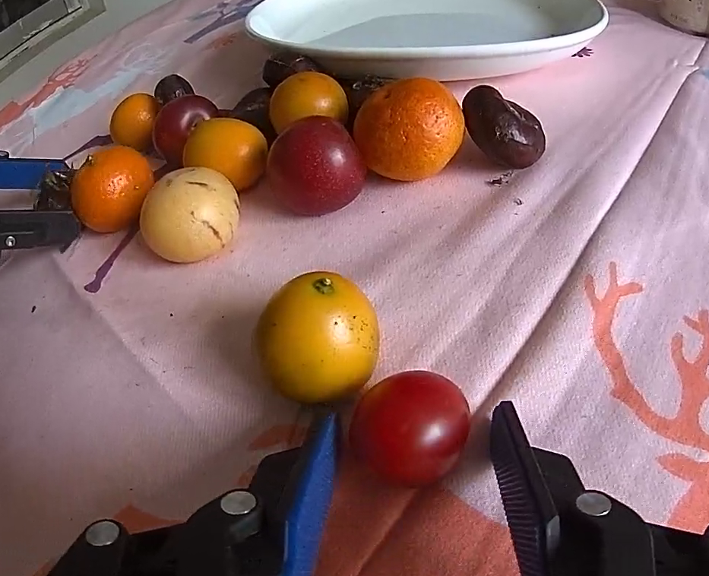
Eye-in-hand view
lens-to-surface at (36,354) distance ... 6.7 inches
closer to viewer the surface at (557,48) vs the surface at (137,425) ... the surface at (137,425)
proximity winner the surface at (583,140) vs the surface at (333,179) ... the surface at (333,179)
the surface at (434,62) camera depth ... 8.2 inches
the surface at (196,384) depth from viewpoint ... 5.8 inches
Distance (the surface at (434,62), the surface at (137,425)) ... 7.9 inches
